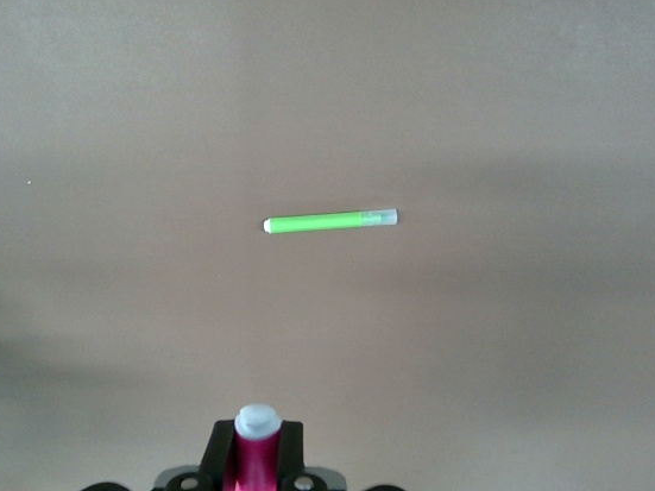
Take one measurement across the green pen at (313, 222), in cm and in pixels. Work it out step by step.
Real size: about 13.6 cm
Edges: (264, 226), (398, 216)
Size in pixels = sqrt((398 - 264)^2 + (226 - 216)^2) = 134 px
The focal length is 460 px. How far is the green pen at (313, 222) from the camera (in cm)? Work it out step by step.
Depth = focal length * real size / size in pixels = 460 * 13.6 / 134 = 46.7 cm
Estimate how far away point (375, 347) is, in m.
0.523
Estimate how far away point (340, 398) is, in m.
0.553
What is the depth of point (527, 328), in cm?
50.5
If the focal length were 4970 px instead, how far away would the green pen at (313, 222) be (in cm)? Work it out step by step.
Depth = focal length * real size / size in pixels = 4970 * 13.6 / 134 = 504.4 cm
